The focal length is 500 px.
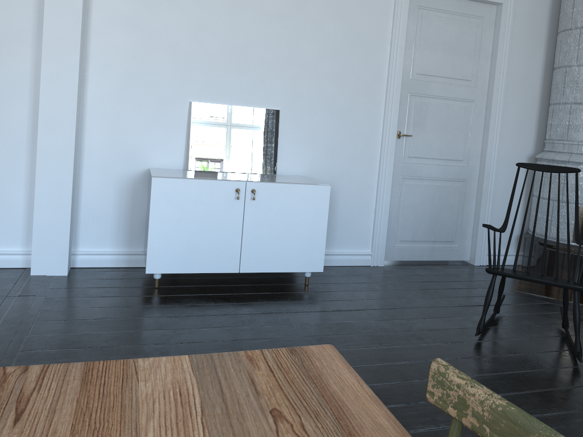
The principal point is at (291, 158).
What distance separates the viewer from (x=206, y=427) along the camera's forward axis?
657 millimetres

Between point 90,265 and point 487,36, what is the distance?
12.4ft

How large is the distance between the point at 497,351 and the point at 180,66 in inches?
108

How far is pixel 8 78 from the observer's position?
131 inches

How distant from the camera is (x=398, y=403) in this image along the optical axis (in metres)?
2.10

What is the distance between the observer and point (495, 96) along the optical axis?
4464mm

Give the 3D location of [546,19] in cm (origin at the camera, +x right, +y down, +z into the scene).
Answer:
(234, -128, 459)

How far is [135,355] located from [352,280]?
1872mm

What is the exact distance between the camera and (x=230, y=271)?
3.32 metres

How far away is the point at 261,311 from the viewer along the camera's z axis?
9.86 ft

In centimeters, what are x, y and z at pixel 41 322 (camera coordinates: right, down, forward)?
(-129, 85, 259)

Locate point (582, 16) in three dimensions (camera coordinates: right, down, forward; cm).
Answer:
(241, -118, 416)

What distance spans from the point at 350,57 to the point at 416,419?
277 cm

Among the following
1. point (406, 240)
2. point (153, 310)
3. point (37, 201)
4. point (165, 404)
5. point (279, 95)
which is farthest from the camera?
point (406, 240)

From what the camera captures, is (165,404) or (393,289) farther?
(393,289)

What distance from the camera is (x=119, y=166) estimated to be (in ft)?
11.8

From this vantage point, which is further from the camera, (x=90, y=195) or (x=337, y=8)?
(x=337, y=8)

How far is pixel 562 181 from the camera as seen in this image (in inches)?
165

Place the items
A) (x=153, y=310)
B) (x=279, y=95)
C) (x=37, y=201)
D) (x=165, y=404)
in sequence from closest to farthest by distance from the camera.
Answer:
(x=165, y=404), (x=153, y=310), (x=37, y=201), (x=279, y=95)

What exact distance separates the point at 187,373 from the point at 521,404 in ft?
6.37

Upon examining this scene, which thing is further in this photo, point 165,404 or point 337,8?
point 337,8

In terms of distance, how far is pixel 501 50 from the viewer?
14.6 feet

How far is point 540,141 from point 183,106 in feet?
10.8
